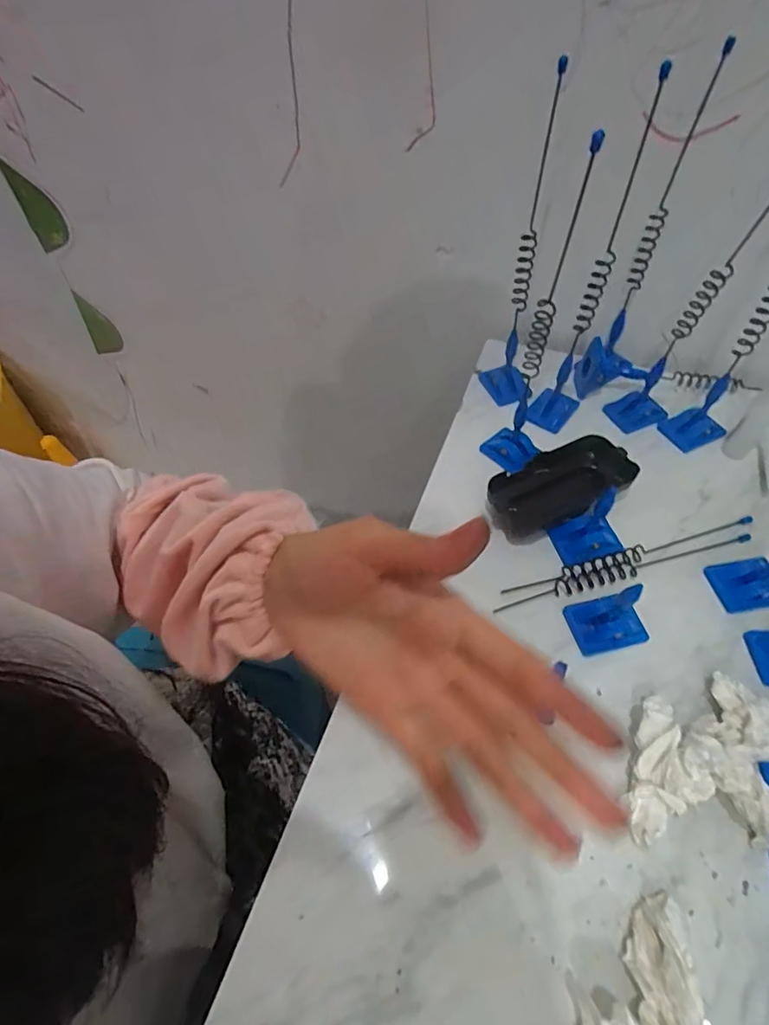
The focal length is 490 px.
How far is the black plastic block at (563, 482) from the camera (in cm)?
37.1
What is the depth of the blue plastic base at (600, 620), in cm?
31.3
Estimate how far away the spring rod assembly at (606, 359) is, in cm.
37.0
